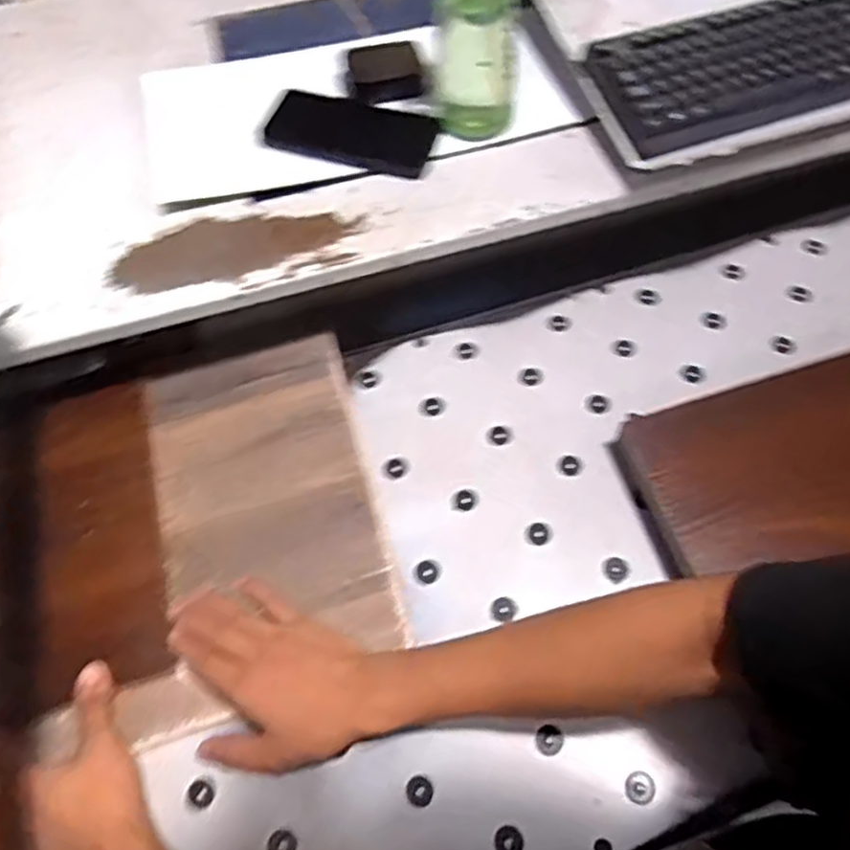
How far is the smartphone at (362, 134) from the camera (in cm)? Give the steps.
Opposite edges: (270, 115), (431, 151)
Actual span across the line of sight ≈ 16.3 cm
Span in pixels = √((431 − 270)² + (151 − 115)²) = 165 px
Focal length ≈ 740 px
Depth = focal length × actual span / span in pixels = 740 × 16.3 / 165 = 73.1 cm
